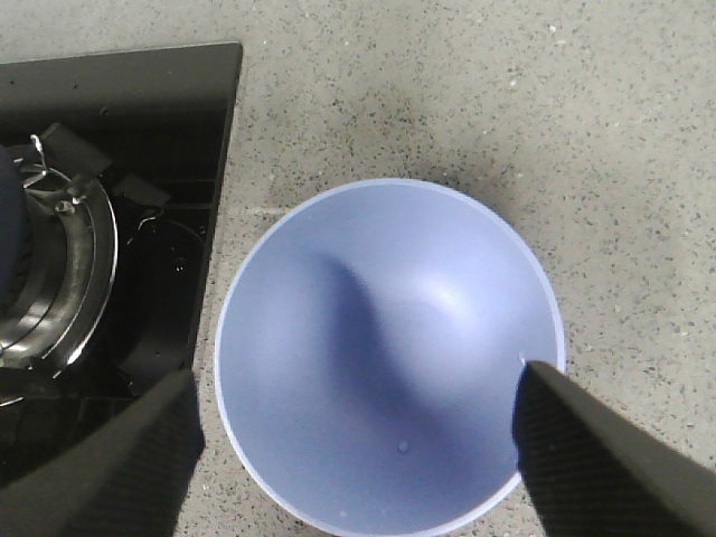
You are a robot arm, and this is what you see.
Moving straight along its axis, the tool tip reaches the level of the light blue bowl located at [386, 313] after 17 cm.
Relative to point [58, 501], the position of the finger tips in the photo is higher.
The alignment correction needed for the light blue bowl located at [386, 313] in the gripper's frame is 2 cm to the right and 7 cm down.
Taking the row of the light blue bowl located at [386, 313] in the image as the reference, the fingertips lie below it.
